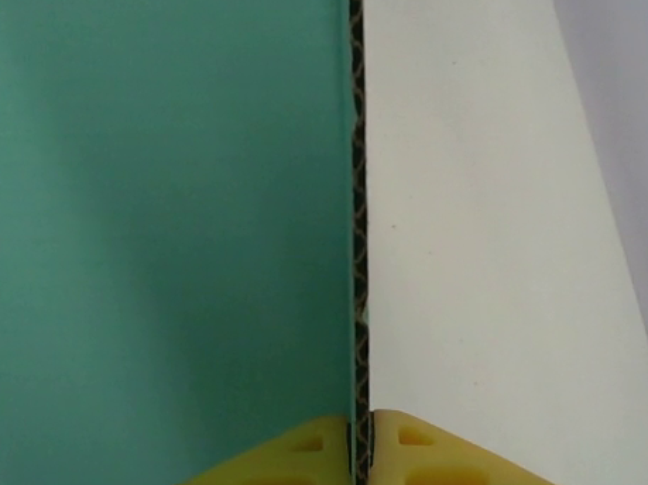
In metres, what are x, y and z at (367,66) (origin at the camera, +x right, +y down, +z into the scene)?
(0.021, -0.084, 0.262)

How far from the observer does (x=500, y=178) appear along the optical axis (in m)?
0.329

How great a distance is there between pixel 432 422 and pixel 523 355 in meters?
0.090

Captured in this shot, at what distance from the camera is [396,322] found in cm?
25.6

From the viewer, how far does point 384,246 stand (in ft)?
0.842

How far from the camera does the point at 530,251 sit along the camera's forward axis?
0.343 m

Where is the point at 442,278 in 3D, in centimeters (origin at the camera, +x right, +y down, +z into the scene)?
(6.1, 1.9, 28.2)

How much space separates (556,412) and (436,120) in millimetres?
201

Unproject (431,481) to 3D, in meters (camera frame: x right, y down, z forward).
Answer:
(0.014, 0.031, 0.071)

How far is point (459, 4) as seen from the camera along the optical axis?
1.056 ft

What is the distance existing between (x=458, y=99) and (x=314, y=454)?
0.269m

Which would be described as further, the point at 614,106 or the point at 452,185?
the point at 614,106

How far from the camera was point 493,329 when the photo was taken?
30.7 centimetres

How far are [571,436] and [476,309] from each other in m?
0.130

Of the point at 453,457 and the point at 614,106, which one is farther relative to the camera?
the point at 614,106

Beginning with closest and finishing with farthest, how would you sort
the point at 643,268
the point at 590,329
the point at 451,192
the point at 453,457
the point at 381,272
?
the point at 453,457 → the point at 381,272 → the point at 451,192 → the point at 590,329 → the point at 643,268

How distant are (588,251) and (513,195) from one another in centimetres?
10.6

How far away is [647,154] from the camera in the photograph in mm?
412

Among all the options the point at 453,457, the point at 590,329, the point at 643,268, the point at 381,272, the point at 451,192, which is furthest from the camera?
the point at 643,268

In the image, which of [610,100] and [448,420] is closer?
[448,420]

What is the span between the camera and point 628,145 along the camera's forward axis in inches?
16.51

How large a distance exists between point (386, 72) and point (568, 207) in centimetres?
19.4

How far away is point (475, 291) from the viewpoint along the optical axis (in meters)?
0.299
